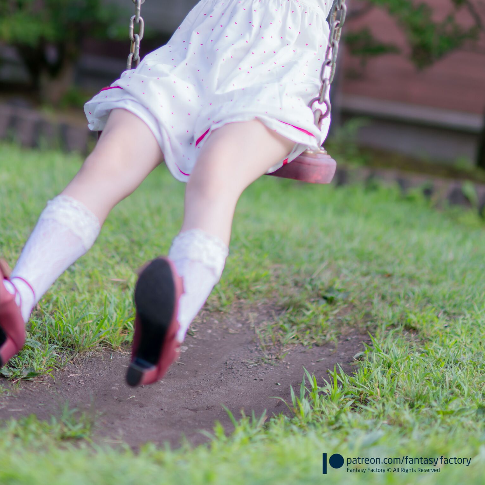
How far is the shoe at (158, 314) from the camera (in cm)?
345.6
